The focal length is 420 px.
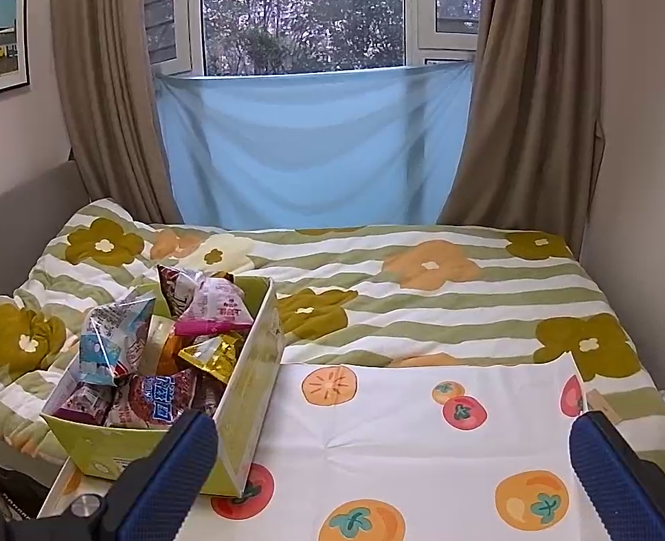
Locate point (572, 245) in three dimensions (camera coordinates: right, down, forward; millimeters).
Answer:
(960, -111, 1508)

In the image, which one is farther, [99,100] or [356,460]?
[99,100]

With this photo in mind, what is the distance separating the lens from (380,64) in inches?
62.79

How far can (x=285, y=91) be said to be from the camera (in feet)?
5.482

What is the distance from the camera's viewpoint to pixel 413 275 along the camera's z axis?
1280 mm

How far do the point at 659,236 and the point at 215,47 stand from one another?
1831 mm

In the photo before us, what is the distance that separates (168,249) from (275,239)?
416 millimetres

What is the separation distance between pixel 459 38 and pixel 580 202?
82.5 centimetres

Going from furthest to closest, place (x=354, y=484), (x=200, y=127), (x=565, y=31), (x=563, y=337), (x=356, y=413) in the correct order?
(x=200, y=127) > (x=565, y=31) > (x=563, y=337) > (x=356, y=413) > (x=354, y=484)

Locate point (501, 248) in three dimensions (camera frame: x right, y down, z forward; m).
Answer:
(0.581, -0.081, 1.384)

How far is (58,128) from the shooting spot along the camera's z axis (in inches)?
60.87

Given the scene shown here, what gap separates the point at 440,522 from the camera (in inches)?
15.85

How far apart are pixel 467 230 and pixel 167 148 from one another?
136.0 cm

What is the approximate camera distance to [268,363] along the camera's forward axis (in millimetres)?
591

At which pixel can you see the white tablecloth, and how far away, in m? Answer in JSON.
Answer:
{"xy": [422, 480], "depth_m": 0.460}

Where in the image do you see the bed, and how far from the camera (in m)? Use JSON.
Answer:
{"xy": [422, 280], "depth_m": 1.249}

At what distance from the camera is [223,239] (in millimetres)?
1559

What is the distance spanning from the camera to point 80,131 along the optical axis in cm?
159.3

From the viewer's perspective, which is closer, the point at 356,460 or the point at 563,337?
the point at 356,460
